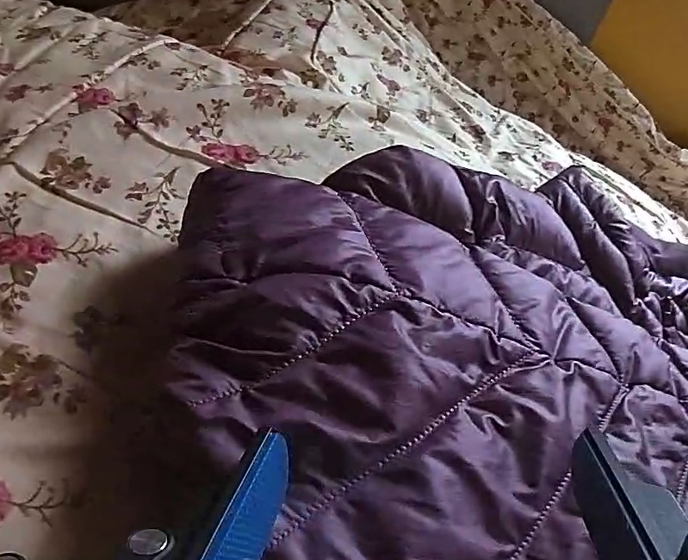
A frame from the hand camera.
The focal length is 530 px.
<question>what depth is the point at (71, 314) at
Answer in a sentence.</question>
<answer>Looking through the camera, the point at (71, 314) is about 18.6 centimetres away.</answer>
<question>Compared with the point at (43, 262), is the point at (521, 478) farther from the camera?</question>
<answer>No.</answer>
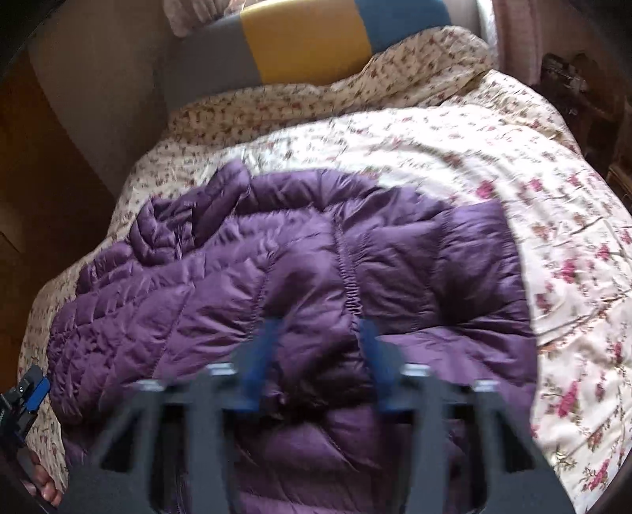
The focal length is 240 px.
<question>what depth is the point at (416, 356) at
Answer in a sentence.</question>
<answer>Looking through the camera, the point at (416, 356) is about 11.6 centimetres away.</answer>
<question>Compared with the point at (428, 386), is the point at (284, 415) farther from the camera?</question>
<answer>Yes.</answer>
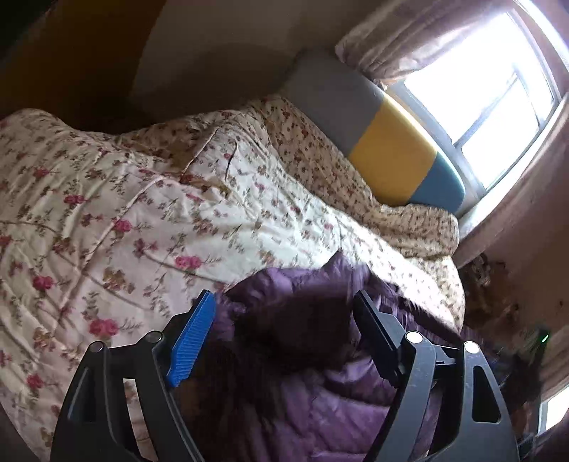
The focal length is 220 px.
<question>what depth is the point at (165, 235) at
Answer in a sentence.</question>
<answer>Looking through the camera, the point at (165, 235) is about 22.4 centimetres away.</answer>
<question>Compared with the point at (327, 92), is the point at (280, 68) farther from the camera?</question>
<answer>Yes.</answer>
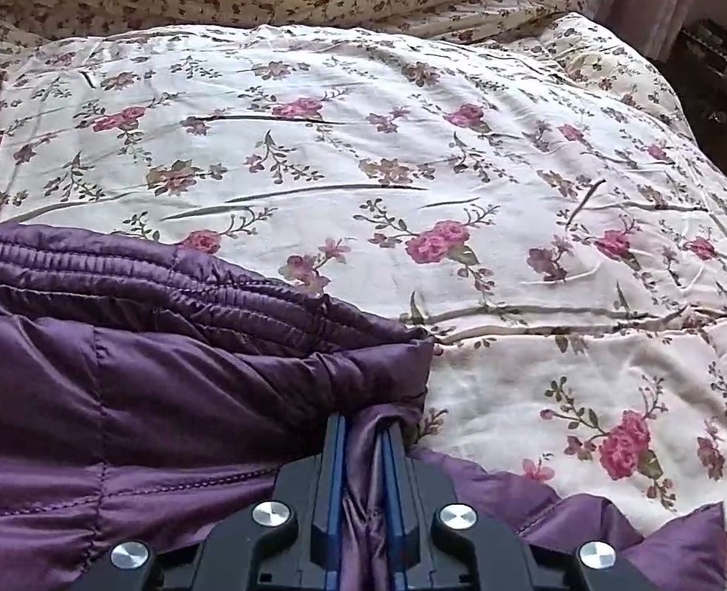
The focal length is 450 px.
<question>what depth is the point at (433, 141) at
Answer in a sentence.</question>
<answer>Looking through the camera, the point at (433, 141) is about 23.7 centimetres away.</answer>
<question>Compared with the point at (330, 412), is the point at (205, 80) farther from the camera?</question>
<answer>Yes.</answer>
